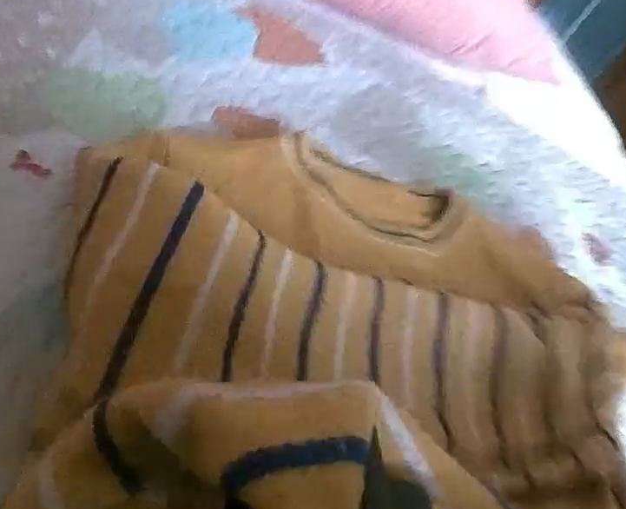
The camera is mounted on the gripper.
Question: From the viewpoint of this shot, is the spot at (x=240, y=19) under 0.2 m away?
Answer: no

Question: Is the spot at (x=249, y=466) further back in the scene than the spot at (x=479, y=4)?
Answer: no

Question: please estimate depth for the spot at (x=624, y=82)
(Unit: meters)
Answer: around 2.75 m

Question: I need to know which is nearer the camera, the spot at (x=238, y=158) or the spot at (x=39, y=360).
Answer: the spot at (x=39, y=360)

